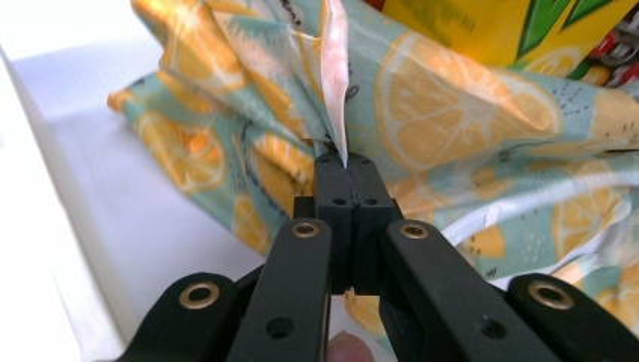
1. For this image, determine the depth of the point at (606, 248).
15.7 cm
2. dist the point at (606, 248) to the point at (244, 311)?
17.9 cm
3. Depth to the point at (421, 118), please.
9.6 cm
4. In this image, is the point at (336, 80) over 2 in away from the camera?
yep
